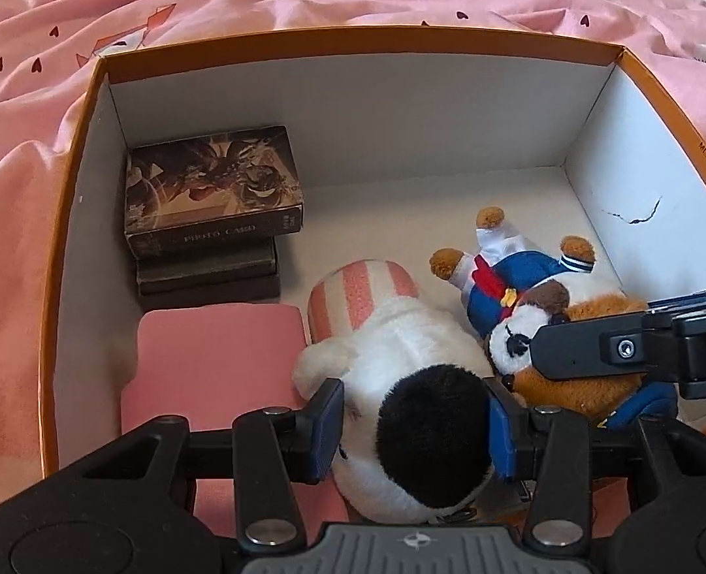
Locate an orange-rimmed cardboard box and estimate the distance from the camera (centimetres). (701, 153), 19.5 cm
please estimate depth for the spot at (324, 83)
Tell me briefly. About 21.9 cm from the camera.
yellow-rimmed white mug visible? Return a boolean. false
